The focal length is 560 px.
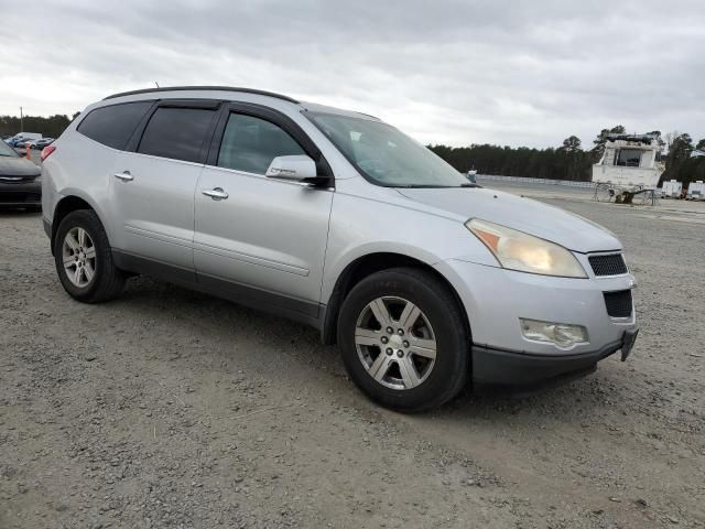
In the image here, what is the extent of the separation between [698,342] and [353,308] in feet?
11.4

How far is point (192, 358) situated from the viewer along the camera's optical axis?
386 centimetres

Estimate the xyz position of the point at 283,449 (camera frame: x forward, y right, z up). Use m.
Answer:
(2.79, -0.34, -0.91)

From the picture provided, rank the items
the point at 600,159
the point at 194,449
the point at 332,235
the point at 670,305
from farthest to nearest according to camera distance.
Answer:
the point at 600,159 > the point at 670,305 > the point at 332,235 > the point at 194,449

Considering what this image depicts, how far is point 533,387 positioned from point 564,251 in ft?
2.38

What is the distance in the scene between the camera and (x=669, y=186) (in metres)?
53.4

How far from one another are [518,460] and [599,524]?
1.72 feet

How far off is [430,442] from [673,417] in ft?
5.39

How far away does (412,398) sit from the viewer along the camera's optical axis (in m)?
3.10

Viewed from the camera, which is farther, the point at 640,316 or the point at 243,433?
the point at 640,316

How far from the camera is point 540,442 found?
3041 mm

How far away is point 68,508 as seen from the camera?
2.25 meters

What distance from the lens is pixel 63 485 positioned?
2389 millimetres

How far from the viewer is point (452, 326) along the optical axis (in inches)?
115

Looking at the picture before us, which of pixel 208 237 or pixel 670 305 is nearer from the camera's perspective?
pixel 208 237

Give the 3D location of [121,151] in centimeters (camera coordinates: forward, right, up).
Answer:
(461, -188, 92)

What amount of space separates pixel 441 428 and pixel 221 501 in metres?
1.27

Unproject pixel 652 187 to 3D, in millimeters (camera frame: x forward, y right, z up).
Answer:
(29859, 15869, 4047)

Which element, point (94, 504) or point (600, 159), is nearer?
point (94, 504)

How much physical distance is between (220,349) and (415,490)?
2001 mm

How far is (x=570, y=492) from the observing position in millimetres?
2590

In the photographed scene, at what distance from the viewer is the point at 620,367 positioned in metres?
4.19

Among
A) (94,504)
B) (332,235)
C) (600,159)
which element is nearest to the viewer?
(94,504)
